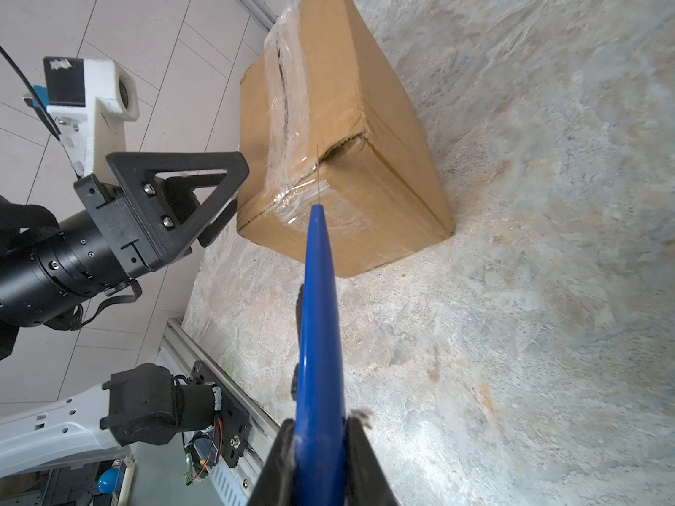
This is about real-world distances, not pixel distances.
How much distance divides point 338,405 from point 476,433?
0.676ft

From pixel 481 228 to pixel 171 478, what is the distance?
0.61 m

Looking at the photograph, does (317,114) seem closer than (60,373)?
Yes

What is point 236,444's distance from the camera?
366mm

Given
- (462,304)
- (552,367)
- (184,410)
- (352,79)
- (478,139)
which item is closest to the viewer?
(352,79)

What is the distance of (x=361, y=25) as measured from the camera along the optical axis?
0.23 metres

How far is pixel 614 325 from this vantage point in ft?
0.65

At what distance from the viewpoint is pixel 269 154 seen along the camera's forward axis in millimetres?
220

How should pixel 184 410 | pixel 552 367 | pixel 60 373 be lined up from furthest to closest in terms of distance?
pixel 60 373 → pixel 184 410 → pixel 552 367

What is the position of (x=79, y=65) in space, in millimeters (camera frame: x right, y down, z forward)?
(-177, -120, 189)

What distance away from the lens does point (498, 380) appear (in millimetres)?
224

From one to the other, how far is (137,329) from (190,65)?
0.57 meters

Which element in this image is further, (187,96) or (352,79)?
(187,96)

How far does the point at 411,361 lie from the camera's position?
270 millimetres

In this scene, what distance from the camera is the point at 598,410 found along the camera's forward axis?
7.42 inches

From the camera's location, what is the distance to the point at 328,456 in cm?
6.6

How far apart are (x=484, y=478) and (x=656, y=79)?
0.29 m

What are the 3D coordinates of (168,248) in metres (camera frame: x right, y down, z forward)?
(-0.110, -0.002, 0.175)

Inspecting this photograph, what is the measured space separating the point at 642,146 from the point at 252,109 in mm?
300

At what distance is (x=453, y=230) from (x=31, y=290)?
0.34 metres

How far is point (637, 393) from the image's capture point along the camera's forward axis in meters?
0.18

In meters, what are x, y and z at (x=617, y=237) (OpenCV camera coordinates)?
(0.189, -0.009, 0.211)

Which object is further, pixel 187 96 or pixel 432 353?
pixel 187 96
